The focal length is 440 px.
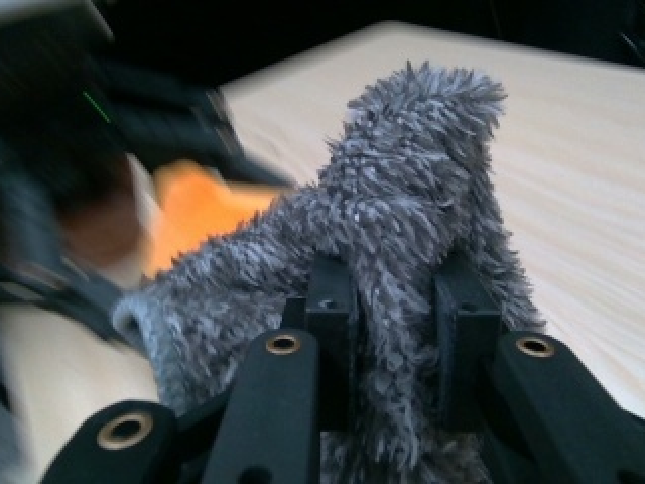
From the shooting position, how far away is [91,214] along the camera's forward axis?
205 millimetres

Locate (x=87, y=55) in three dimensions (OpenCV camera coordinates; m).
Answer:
(-0.094, -0.075, 0.178)

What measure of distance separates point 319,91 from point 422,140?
49.0 centimetres

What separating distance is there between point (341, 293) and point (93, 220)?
0.562ft

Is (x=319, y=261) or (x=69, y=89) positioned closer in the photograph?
(x=319, y=261)

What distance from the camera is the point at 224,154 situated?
189mm

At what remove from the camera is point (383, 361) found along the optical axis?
3.10 inches

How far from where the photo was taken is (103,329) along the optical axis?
141 millimetres

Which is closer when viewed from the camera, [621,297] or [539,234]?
[621,297]

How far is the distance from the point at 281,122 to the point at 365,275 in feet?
1.45

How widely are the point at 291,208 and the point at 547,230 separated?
252 mm

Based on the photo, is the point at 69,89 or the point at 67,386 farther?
the point at 67,386

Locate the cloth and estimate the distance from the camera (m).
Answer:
(406, 190), 0.085 m

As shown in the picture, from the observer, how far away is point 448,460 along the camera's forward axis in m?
0.08

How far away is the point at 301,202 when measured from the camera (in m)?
0.09

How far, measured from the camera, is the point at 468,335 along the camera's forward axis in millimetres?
70

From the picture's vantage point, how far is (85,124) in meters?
0.18

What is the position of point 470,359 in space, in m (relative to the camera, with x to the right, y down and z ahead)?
(0.024, 0.019, 0.071)
